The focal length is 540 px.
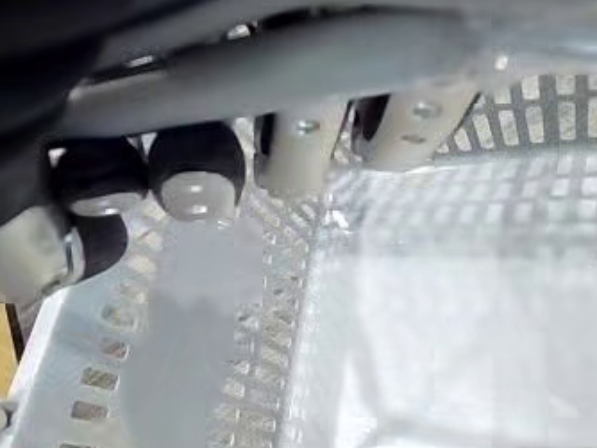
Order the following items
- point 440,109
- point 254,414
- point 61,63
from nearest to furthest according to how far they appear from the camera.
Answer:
point 61,63 < point 440,109 < point 254,414

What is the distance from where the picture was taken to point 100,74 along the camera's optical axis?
75 millimetres

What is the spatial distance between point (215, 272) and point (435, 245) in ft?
0.493

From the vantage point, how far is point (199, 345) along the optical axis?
27.0 cm

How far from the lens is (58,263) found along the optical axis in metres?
0.093

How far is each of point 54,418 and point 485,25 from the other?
0.616 ft

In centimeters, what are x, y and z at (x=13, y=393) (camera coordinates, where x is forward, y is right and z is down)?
(17.8, -10.0, 6.1)

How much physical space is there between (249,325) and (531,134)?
20.7cm

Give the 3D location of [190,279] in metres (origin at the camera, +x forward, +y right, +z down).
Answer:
(0.263, -0.053, 0.028)

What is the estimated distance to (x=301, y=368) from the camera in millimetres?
358

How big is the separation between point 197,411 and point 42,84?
0.238 meters

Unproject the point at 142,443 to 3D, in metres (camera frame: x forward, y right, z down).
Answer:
(0.231, -0.068, 0.097)

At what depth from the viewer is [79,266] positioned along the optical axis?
9.9cm

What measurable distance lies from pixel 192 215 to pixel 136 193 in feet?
0.037

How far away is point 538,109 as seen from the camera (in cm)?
34.0

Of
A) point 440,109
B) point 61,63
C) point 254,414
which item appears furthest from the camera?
point 254,414

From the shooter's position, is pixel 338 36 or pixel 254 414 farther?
pixel 254 414

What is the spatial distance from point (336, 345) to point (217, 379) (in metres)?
0.098

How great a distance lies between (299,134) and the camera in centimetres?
8.8

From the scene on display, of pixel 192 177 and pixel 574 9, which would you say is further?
pixel 192 177

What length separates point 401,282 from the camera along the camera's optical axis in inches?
14.18

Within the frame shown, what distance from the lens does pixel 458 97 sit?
0.263 ft
